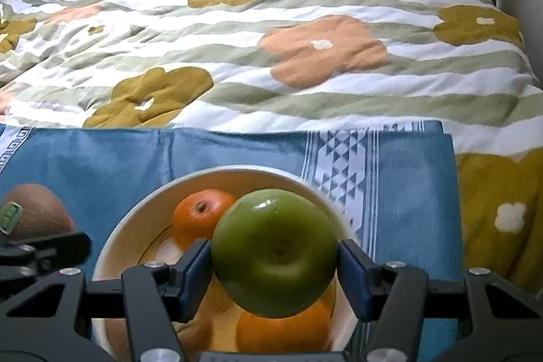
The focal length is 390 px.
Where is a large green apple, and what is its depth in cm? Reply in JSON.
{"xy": [273, 242], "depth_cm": 12.3}
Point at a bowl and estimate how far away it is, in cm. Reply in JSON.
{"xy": [141, 238], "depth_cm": 30.6}
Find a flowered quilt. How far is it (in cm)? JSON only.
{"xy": [325, 46], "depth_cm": 82.6}
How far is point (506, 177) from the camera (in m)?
0.51
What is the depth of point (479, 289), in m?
0.08
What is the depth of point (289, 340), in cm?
20.0
